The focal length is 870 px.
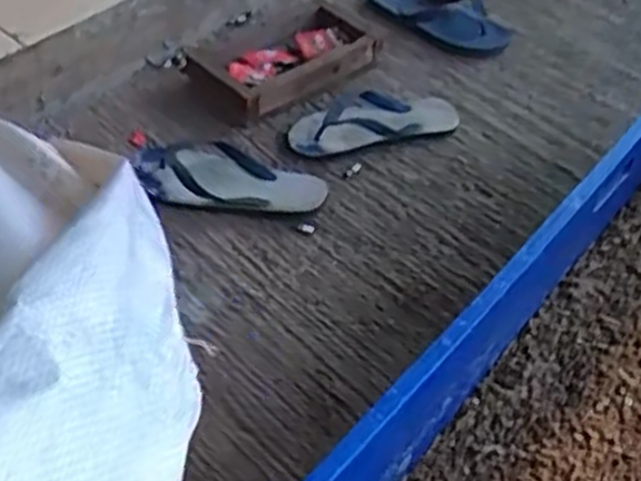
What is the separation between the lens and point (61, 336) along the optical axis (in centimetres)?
25.5

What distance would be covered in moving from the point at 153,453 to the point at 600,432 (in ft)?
2.284

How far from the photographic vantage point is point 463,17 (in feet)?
4.679

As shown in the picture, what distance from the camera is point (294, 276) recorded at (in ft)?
3.443

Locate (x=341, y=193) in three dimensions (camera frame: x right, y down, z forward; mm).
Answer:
(28, -64, 1172)

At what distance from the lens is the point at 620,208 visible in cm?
103.0

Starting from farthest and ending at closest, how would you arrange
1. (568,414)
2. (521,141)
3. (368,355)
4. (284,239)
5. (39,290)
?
1. (521,141)
2. (284,239)
3. (368,355)
4. (568,414)
5. (39,290)

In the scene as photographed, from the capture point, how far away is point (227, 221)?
1.115m

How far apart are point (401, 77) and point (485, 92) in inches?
5.31

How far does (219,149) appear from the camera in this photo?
1178 millimetres

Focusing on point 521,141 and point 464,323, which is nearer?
point 464,323

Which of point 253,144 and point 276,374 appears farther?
point 253,144

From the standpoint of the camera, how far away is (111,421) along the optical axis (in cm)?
25.2

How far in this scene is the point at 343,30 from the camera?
1.362m

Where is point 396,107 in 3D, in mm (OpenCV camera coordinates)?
(115, -200, 1303)

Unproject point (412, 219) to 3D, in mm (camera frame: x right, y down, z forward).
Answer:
(120, -27, 1138)

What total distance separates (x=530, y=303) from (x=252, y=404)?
1.021 ft

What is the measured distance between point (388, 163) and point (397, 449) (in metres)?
0.543

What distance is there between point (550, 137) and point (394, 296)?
1.280 feet

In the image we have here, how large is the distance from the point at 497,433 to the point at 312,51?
2.376ft

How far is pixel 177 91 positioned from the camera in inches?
51.51

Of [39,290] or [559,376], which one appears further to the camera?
[559,376]

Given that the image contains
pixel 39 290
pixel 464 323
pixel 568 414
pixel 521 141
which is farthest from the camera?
pixel 521 141
